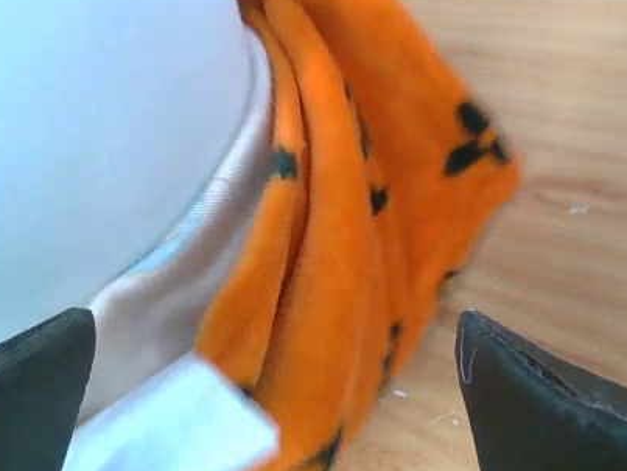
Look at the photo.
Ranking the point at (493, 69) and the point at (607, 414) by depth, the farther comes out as the point at (493, 69).
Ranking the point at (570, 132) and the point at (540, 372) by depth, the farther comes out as the point at (570, 132).
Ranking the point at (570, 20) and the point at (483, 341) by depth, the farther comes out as the point at (570, 20).
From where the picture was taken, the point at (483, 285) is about 36.8cm away.
